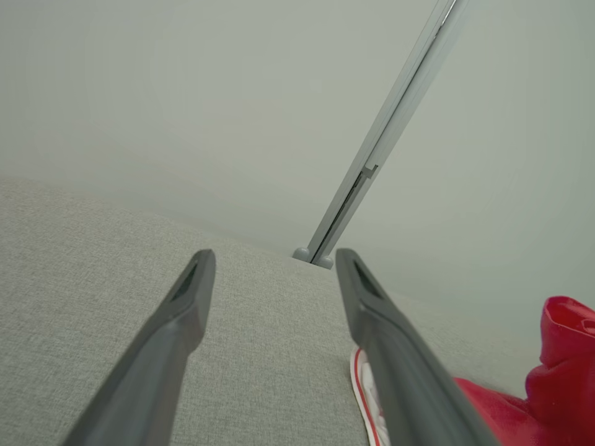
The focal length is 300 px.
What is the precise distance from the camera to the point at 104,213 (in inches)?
13.69

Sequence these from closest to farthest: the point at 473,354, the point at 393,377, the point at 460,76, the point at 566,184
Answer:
1. the point at 393,377
2. the point at 473,354
3. the point at 460,76
4. the point at 566,184

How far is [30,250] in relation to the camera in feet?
0.80

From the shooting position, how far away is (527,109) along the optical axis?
702mm

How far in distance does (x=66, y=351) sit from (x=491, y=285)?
3.397 feet

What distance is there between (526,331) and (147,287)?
1216 mm

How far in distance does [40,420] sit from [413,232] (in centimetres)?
80.0

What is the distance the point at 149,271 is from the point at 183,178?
0.44 m

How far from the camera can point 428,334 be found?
0.40m

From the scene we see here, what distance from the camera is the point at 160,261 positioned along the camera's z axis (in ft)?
1.00

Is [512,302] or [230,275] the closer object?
[230,275]

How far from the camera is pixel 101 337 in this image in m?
0.20

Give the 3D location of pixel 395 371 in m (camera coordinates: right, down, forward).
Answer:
(0.021, 0.032, 0.064)

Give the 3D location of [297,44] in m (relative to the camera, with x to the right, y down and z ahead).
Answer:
(0.000, -0.344, 0.599)

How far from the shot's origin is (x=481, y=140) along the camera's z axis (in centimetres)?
72.2

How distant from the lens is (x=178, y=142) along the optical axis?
64.9 centimetres

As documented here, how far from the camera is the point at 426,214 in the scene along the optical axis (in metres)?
0.79

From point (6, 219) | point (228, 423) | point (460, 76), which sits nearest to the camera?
point (228, 423)

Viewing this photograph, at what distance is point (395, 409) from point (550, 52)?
87.6 cm

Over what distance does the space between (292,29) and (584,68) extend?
64.0cm

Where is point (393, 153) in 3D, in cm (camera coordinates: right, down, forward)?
(21.7, -15.8, 71.3)

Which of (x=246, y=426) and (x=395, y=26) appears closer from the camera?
(x=246, y=426)

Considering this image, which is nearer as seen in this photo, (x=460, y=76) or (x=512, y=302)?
(x=460, y=76)
